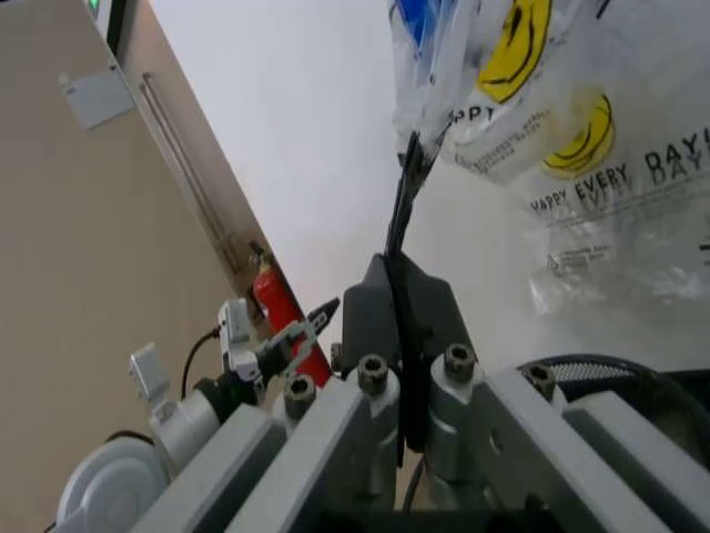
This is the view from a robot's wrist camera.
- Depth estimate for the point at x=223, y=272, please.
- about 217.0 centimetres
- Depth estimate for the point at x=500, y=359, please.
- about 68.8 centimetres
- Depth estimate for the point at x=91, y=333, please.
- about 169.0 centimetres
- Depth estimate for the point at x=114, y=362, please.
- about 172.2 centimetres
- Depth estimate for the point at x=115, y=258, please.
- about 181.8 centimetres
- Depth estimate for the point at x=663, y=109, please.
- about 38.7 centimetres
